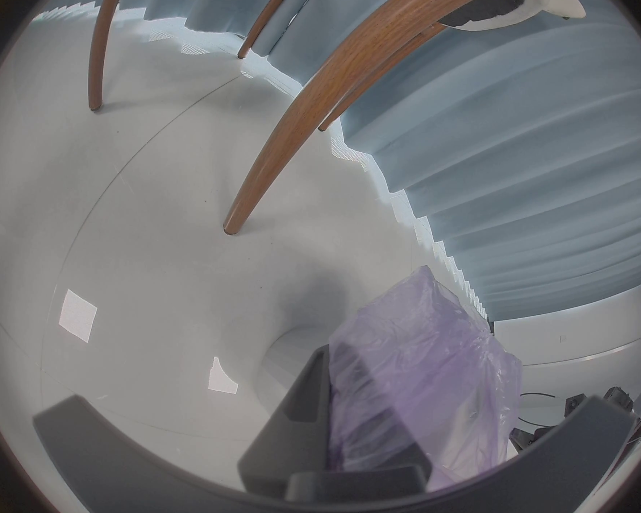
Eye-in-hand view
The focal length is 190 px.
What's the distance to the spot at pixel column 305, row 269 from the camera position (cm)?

approximately 37.4 centimeters

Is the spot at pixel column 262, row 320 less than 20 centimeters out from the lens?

nope

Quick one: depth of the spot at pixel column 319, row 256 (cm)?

approximately 40.1 centimeters

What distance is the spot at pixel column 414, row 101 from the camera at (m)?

approximately 0.351 meters

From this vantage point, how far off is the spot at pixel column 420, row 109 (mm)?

approximately 382 millimeters

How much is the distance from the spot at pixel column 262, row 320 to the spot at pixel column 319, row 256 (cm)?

approximately 17.4 centimeters

